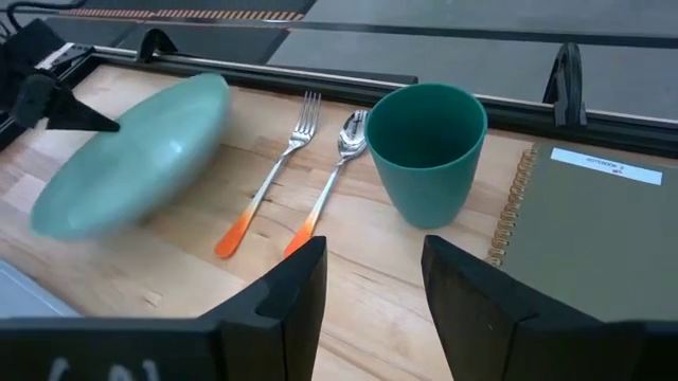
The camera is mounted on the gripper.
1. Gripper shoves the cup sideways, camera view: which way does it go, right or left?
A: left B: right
B
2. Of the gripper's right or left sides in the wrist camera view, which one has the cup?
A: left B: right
B
